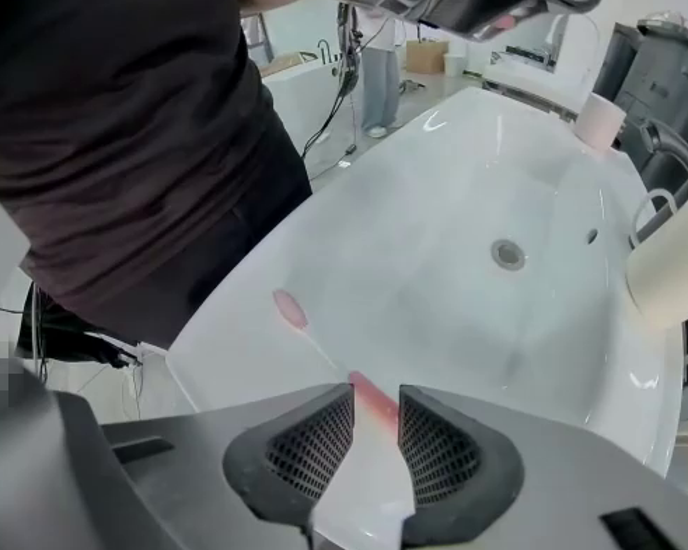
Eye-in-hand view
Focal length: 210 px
Between the surface at (531, 276) and the drain at (509, 255), how far is it?
(A) 61 millimeters
(B) 123 millimeters
(C) 87 millimeters
(D) 43 millimeters
D

Between the surface at (348, 179) and the surface at (335, 444), how far is it?
(A) 218 millimeters
(B) 764 millimeters
(C) 408 millimeters
A

Between the surface at (451, 108) and the surface at (411, 136), how far is it?
(A) 150 millimeters
(B) 73 millimeters
A

Between the surface at (384, 130) and the surface at (520, 119), how far is it?
(A) 5126 millimeters
(B) 881 millimeters
(C) 1585 millimeters
(D) 2850 millimeters
C

the drain at (509, 255) further than 100 millimeters from cam
(A) Yes
(B) No
A

Identify the one closer to the camera: the surface at (531, 276) or the surface at (384, 130).
(A) the surface at (384, 130)
(B) the surface at (531, 276)
B

Hey, which is nearer the camera, the surface at (348, 179) or the surface at (451, 108)?
(A) the surface at (348, 179)
(B) the surface at (451, 108)
A

